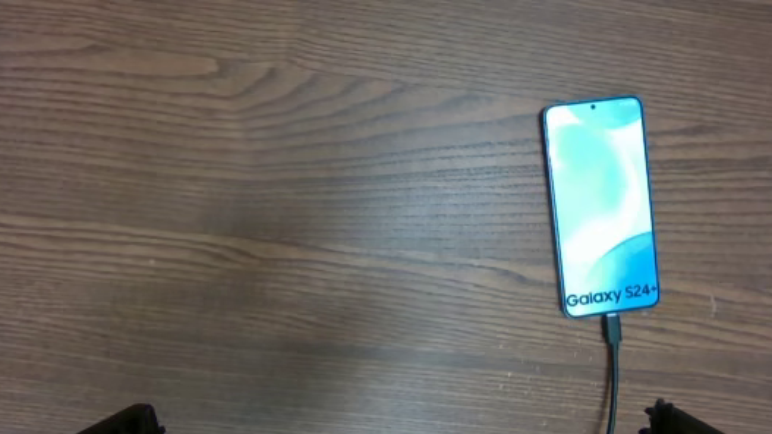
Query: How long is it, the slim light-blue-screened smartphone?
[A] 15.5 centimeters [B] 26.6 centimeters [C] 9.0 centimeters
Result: [A] 15.5 centimeters
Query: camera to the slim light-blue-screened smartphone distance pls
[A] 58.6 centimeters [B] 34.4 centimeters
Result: [B] 34.4 centimeters
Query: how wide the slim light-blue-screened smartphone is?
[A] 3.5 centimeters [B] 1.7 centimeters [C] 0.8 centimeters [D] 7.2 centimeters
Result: [D] 7.2 centimeters
